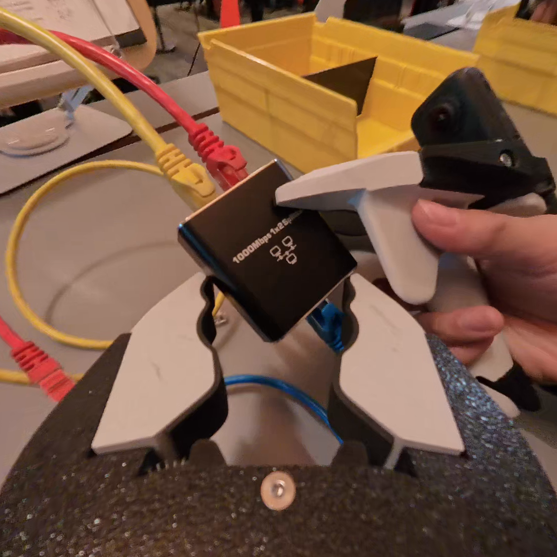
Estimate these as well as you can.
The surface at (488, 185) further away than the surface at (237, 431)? No
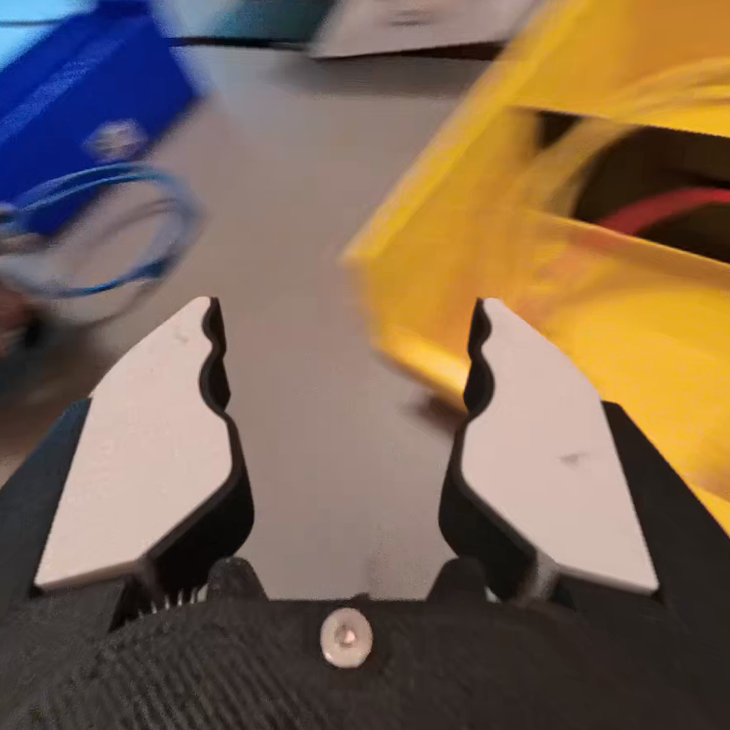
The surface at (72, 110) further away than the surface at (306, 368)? Yes
